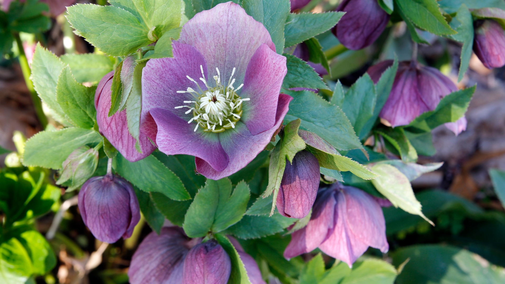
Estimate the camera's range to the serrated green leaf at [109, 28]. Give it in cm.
19
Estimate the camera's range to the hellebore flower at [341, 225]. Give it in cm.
23
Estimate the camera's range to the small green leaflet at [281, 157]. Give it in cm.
18
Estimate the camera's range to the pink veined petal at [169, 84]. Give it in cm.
21
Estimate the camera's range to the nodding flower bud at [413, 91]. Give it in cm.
27
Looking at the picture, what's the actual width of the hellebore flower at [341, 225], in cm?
5
